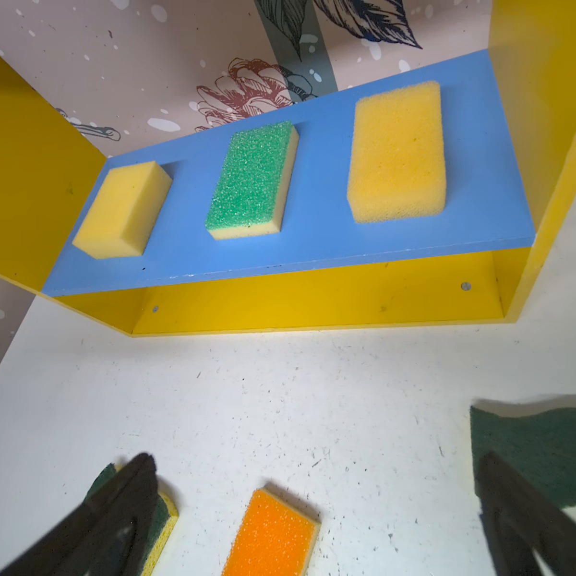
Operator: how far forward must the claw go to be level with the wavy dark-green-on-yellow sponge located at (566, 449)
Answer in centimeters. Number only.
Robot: 10.6
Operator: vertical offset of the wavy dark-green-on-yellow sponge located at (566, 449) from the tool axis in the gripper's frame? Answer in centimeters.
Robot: down by 13.3
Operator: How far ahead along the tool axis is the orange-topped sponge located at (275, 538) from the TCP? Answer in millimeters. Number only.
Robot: 102
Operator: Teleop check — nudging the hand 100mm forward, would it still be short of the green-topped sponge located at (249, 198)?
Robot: yes
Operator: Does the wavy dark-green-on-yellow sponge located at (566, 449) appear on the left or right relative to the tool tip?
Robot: right
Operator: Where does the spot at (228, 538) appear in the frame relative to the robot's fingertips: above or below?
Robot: below
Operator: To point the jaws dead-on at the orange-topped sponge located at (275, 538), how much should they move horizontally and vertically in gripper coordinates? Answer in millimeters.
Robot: left by 35, down by 236
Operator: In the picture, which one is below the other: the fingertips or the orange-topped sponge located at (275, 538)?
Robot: the orange-topped sponge located at (275, 538)
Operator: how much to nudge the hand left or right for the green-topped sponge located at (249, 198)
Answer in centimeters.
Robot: left by 5.6
